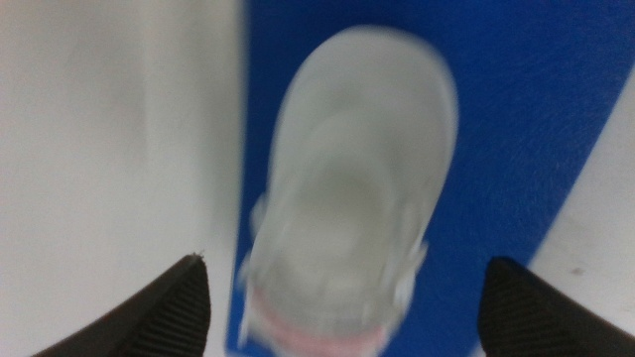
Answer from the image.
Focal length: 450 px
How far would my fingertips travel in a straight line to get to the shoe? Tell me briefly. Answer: 4.5 centimetres.
